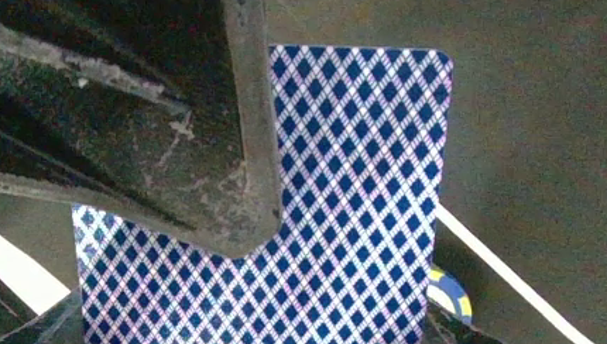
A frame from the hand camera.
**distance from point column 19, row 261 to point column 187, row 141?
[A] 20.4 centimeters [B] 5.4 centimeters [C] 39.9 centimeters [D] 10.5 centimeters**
[A]

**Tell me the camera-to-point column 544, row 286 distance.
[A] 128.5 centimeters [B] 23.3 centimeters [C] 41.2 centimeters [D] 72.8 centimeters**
[B]

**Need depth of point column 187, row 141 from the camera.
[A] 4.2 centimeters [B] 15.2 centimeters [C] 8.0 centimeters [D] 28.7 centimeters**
[C]

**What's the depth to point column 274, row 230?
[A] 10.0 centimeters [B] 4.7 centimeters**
[A]

